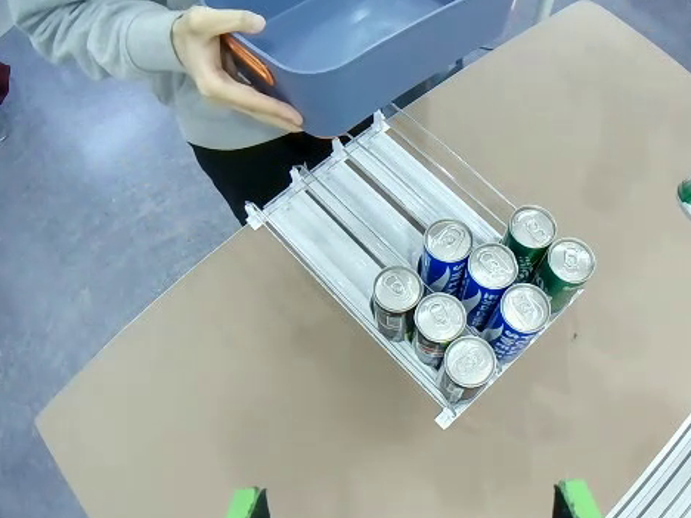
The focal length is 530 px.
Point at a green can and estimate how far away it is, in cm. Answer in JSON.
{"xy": [566, 269], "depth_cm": 53.2}
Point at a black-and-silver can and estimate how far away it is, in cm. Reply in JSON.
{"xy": [442, 313], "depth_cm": 52.9}
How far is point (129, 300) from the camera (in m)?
1.590
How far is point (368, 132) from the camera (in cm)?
73.0
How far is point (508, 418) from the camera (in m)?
0.627
